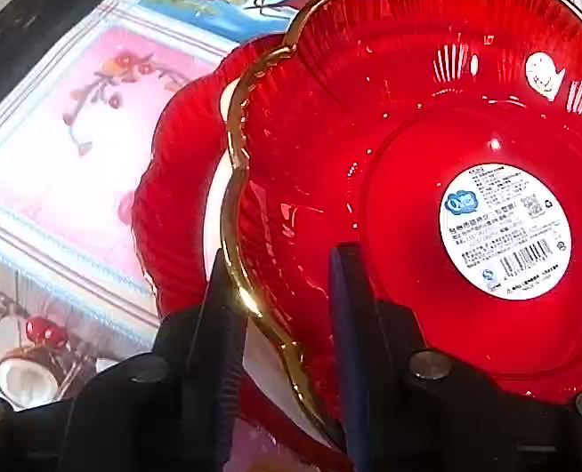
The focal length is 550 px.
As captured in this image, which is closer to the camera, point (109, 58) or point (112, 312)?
point (112, 312)

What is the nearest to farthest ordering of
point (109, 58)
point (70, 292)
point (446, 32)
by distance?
point (446, 32) < point (70, 292) < point (109, 58)

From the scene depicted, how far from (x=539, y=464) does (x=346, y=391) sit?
0.113ft

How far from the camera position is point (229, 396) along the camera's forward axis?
0.088m

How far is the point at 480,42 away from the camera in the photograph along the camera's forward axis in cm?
16.7

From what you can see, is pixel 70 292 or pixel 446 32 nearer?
pixel 446 32

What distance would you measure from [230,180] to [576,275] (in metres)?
0.106

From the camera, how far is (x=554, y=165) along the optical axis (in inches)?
6.44

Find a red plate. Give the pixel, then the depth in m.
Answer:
(491,196), 0.156 m

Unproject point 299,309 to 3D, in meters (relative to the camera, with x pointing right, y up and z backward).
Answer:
(0.002, -0.017, -0.125)

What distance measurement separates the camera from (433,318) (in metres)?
0.141

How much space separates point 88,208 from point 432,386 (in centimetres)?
18.7

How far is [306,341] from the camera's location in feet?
0.388

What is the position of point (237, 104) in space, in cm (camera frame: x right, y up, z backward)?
(-1.3, 3.1, -12.9)

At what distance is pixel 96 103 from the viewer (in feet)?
0.846

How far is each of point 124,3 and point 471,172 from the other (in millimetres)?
239

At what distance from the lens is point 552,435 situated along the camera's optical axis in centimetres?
7.4

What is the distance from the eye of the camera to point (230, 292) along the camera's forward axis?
0.353 feet
